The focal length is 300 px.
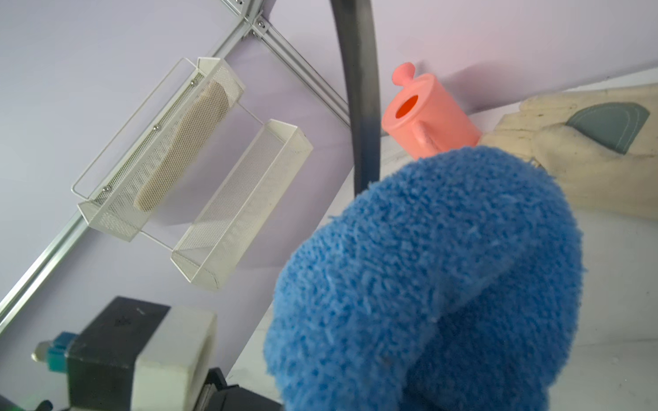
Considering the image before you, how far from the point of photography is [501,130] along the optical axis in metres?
0.384

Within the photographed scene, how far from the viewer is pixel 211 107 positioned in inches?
20.79

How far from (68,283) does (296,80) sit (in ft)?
1.996

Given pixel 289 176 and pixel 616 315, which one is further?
pixel 289 176

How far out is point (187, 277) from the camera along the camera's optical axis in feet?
1.717

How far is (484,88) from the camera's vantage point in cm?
46.9

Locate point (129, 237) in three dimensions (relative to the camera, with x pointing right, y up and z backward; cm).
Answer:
(-33.1, -4.9, -50.3)

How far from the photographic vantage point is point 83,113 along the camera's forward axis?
22.10 inches

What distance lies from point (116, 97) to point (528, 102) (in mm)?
702

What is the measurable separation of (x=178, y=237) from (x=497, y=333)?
0.665m

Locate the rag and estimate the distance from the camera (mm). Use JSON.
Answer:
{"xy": [428, 280], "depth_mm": 62}

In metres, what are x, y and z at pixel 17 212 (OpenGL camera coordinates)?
(-0.549, -0.011, -0.533)

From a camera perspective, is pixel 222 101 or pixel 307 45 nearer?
pixel 222 101

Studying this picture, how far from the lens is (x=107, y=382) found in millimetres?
110

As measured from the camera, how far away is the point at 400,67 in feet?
1.596

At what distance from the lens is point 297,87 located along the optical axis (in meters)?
0.728

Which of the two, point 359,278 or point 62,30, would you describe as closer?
point 359,278

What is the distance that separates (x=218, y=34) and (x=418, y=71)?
1.429ft
